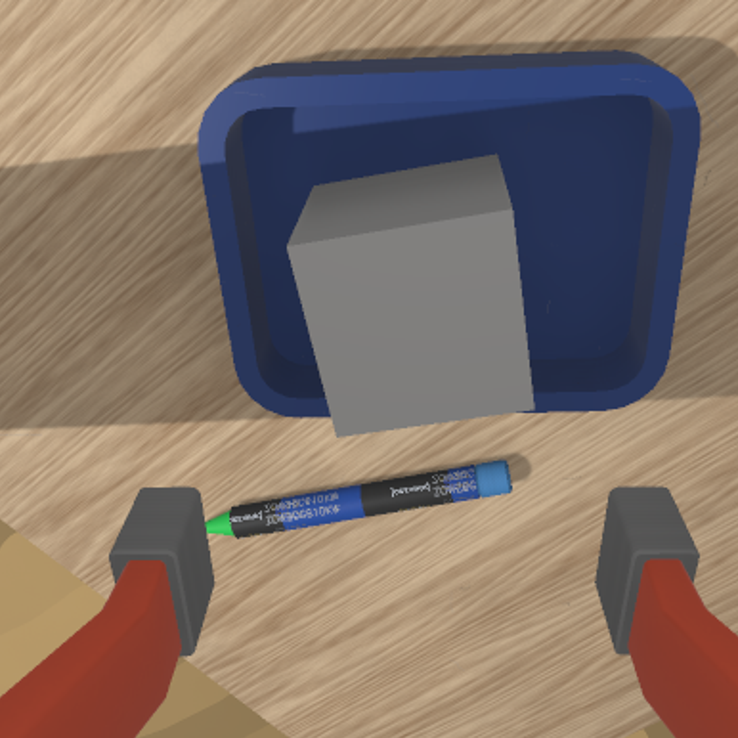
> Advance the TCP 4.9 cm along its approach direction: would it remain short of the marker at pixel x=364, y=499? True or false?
true
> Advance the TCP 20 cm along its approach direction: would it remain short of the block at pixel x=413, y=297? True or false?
false
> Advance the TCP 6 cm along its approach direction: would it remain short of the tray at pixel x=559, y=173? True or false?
true
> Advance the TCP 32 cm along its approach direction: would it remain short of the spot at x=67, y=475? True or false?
false
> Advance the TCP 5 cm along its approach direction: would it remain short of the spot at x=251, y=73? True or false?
true
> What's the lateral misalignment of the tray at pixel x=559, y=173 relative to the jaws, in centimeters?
right by 4 cm
